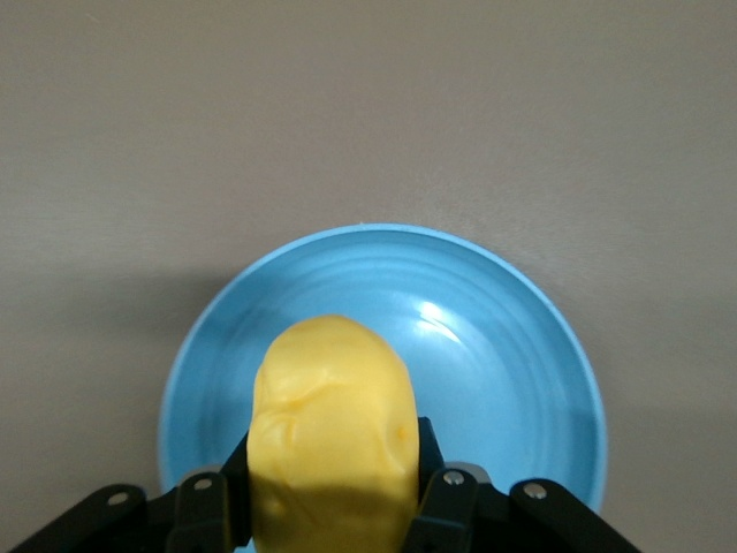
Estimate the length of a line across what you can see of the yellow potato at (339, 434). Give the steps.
True span ≈ 4.6 cm
Edge pixels: (249, 434), (417, 434)
Span in the image = 417 − 249 = 168 px
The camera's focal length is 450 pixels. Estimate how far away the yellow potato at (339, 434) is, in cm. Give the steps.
Depth = focal length × true span / span in the image = 450 × 4.6 / 168 = 12.3 cm
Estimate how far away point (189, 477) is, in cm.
11.8
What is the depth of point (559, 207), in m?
0.221
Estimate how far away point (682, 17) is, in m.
0.220
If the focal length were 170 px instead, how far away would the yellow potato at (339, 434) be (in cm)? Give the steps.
Depth = focal length × true span / span in the image = 170 × 4.6 / 168 = 4.7 cm
